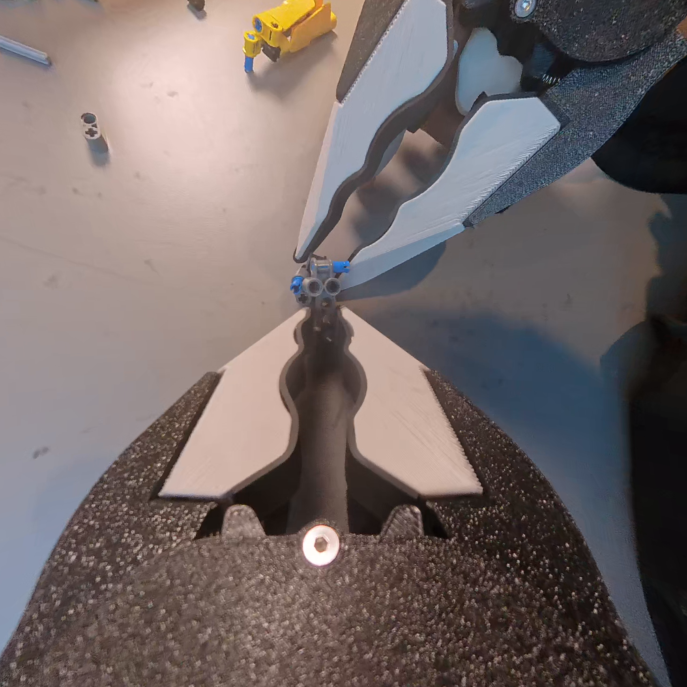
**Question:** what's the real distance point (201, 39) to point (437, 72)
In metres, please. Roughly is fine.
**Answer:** Roughly 0.16 metres.

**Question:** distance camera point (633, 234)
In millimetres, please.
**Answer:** Depth: 231 millimetres.

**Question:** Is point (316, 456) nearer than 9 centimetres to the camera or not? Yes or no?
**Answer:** No.

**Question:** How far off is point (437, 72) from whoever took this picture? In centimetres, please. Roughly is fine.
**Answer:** 11 centimetres, roughly.

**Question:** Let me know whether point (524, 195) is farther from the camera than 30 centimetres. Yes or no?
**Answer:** No.

